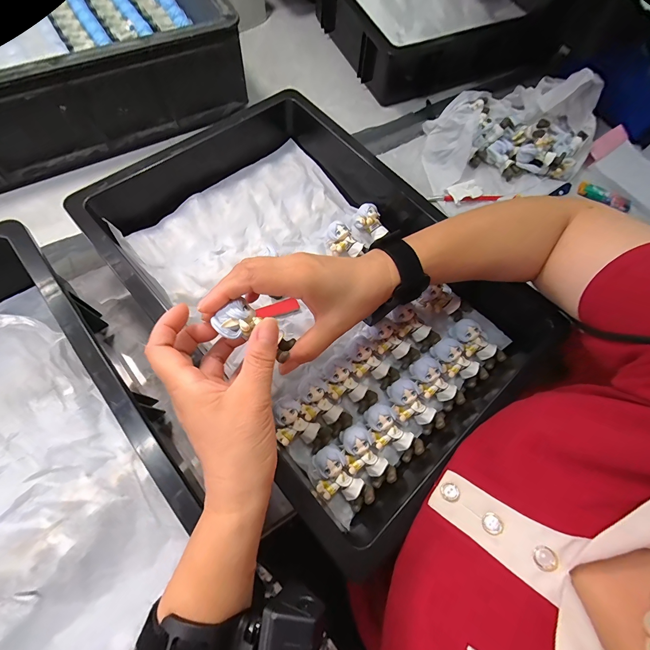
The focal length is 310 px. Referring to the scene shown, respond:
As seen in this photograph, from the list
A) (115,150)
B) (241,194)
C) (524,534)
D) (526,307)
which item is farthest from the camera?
(115,150)

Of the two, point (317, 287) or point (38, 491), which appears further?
point (38, 491)

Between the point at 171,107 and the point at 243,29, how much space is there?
0.808 feet

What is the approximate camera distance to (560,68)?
17.76 inches

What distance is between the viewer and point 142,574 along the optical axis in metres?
0.266

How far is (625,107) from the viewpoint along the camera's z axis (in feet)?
1.315

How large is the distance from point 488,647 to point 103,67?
24.38 inches

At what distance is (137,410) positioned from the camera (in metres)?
0.245

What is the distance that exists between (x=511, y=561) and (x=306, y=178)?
44.0 centimetres

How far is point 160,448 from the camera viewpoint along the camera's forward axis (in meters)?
0.237

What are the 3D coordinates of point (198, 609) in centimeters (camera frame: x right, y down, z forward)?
(-6.4, 14.5, 15.7)

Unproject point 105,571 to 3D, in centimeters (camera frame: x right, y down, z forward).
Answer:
(-18.8, 21.2, 26.3)

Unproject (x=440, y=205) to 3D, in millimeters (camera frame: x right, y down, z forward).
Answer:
(171, -177, 455)

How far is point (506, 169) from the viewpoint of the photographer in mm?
450

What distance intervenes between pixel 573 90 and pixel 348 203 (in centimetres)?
32.3

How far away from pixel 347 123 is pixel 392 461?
524 mm

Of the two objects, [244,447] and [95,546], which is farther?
[95,546]

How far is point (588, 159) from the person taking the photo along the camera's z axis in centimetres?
42.9

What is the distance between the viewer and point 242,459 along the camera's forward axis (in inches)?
6.82

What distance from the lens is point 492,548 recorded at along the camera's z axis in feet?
0.647

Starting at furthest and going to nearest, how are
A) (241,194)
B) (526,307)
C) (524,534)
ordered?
(241,194)
(526,307)
(524,534)

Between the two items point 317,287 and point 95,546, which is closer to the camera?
point 317,287

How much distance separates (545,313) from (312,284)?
245 mm
